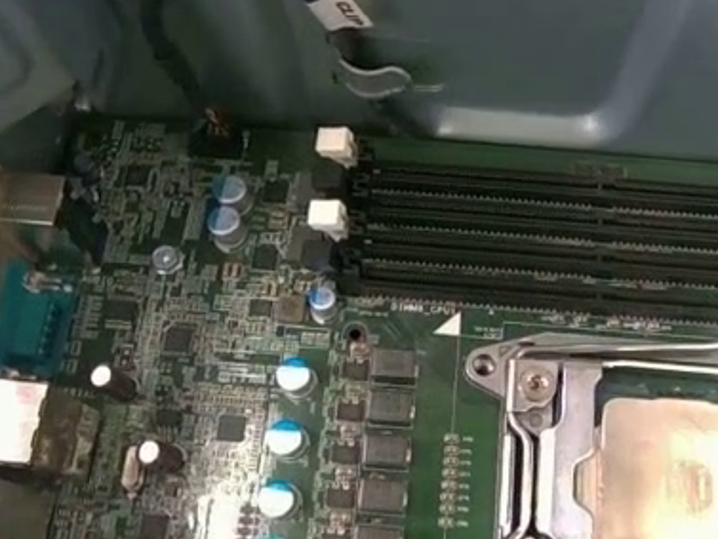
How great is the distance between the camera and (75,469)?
0.576 ft

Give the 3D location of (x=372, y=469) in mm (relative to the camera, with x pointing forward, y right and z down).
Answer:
(172, 3, 46)

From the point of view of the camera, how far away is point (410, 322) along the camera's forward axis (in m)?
0.188

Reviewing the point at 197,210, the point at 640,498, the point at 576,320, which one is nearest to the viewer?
the point at 640,498

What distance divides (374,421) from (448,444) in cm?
1.9

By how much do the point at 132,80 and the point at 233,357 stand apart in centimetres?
7.4

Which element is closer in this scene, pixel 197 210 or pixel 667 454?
pixel 667 454

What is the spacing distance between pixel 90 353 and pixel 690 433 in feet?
0.474

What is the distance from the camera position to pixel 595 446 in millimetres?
166

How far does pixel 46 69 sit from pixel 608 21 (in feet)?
0.383

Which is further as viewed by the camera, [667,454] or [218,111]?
[218,111]

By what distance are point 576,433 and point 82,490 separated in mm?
115

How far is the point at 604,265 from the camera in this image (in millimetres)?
187

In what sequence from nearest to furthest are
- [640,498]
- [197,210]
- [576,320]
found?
[640,498], [576,320], [197,210]

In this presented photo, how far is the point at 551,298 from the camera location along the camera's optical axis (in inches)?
7.32

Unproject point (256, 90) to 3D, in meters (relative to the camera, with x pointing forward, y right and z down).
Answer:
(0.201, -0.026, -0.045)

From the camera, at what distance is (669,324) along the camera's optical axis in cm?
18.1

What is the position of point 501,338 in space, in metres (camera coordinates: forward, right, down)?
(0.185, 0.036, 0.017)

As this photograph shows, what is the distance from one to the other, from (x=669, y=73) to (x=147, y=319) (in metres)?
0.140

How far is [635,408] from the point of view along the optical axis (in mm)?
168

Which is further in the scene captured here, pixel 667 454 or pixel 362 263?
pixel 362 263

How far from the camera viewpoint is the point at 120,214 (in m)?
0.206

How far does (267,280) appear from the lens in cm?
19.6
